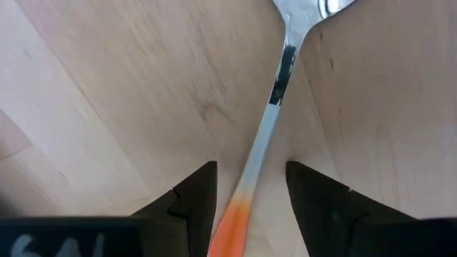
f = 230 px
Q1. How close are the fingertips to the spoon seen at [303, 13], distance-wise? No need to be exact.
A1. It's 7 cm.

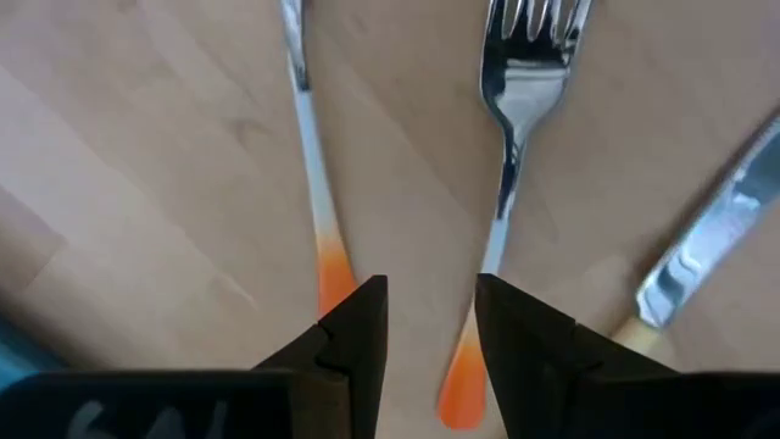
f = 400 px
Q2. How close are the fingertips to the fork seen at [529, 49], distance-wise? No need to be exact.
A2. It's 7 cm.

